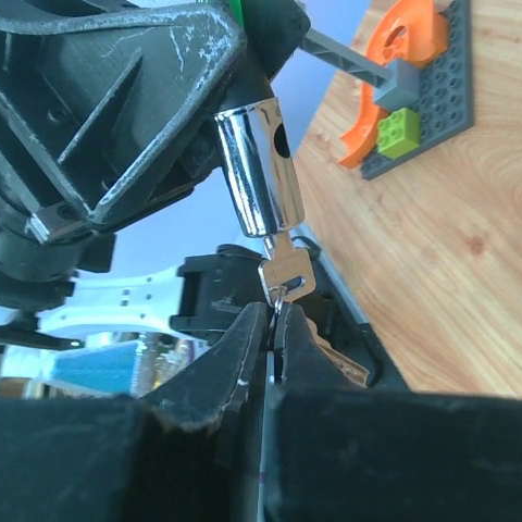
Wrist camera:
What is the depth gap between the gripper fingertips and the small key at (x=285, y=271), along the approach direction only? Round it. Say it as you would aloud.

One centimetre

